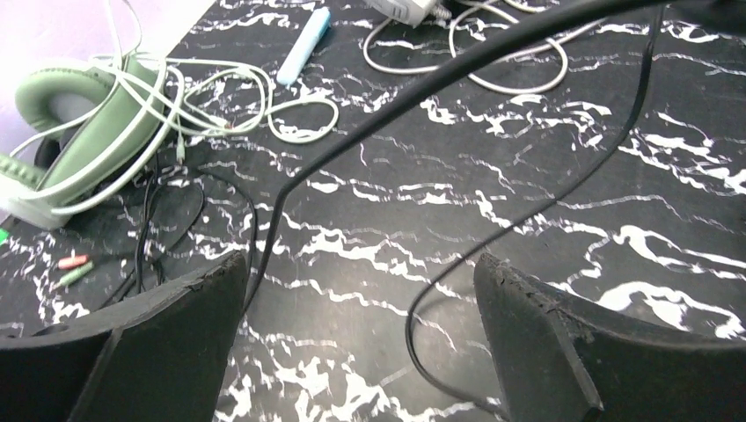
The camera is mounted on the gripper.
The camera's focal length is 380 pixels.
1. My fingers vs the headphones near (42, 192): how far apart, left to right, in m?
left 0.286
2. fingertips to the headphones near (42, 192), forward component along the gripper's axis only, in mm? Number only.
147
